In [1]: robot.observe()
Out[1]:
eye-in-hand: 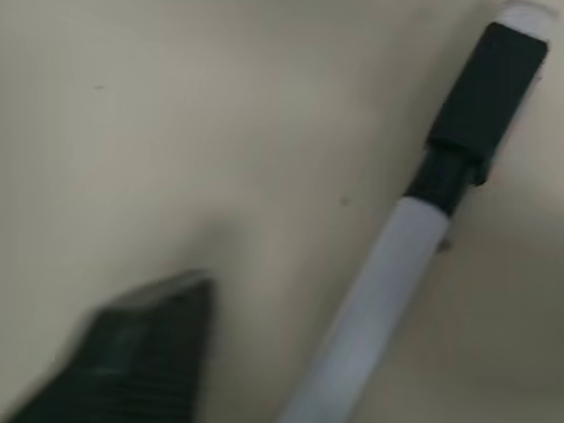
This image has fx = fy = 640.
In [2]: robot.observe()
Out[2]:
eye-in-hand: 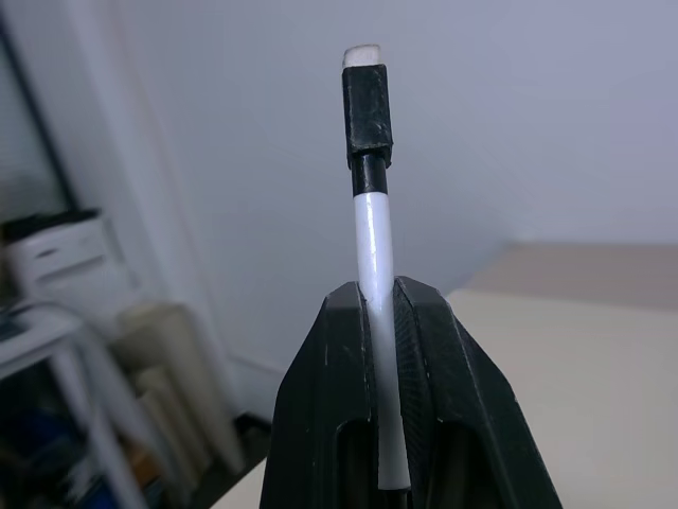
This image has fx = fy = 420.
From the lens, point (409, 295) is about eighty-four millimetres away.
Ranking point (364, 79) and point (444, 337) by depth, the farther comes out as point (364, 79).
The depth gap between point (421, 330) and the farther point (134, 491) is eight hundred forty-three millimetres.
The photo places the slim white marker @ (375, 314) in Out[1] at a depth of ninety-five millimetres.
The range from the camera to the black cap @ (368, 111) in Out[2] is one hundred seven millimetres.
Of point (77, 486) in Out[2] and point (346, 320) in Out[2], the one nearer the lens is point (346, 320) in Out[2].
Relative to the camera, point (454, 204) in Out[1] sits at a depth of ninety-nine millimetres.
